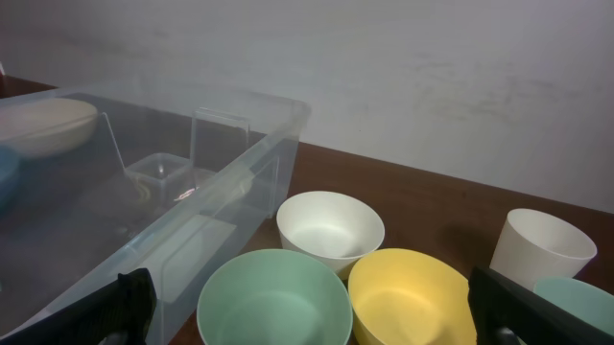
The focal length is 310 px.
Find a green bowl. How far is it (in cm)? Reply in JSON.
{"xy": [273, 300], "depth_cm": 29.5}
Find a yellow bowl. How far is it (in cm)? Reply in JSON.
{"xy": [408, 288], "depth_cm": 32.0}
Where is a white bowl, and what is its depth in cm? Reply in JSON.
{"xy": [331, 226], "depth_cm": 40.4}
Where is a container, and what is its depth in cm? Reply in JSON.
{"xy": [152, 196], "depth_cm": 41.8}
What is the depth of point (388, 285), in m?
0.320
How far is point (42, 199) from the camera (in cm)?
38.8
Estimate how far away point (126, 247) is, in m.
0.158
